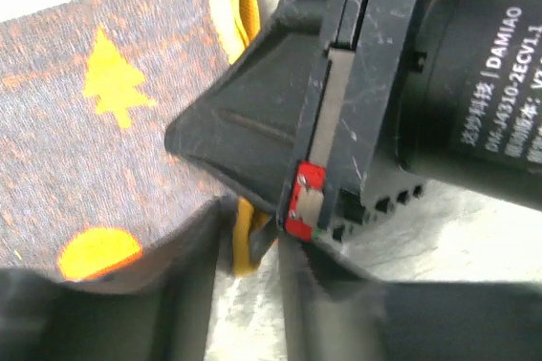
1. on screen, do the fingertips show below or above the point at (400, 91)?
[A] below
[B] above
A
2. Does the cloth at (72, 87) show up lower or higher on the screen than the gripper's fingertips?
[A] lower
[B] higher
B
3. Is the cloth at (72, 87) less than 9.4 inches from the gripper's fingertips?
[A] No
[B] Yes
B
